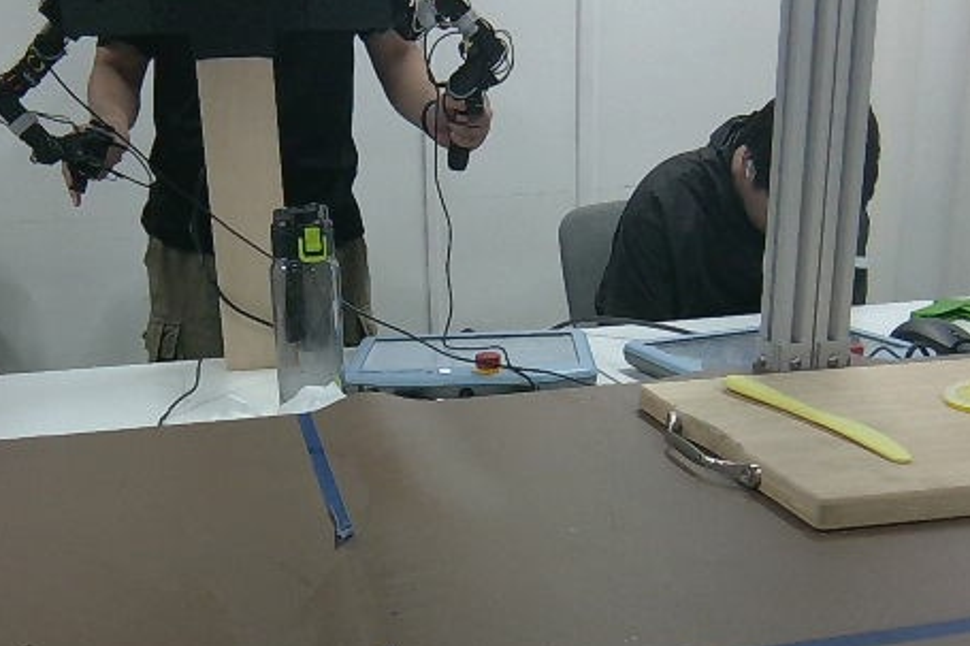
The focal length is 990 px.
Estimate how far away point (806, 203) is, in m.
0.738
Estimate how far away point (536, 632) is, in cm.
41.2
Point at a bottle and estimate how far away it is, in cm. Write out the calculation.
Location: (305, 303)
Edge pixels: (274, 305), (340, 301)
Size in the image = sqrt((340 - 274)^2 + (305 - 301)^2) = 66 px
Real size: about 6.5 cm
Distance = focal length * real size / size in the image = 990 * 6.5 / 66 = 97.5 cm
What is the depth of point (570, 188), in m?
2.711
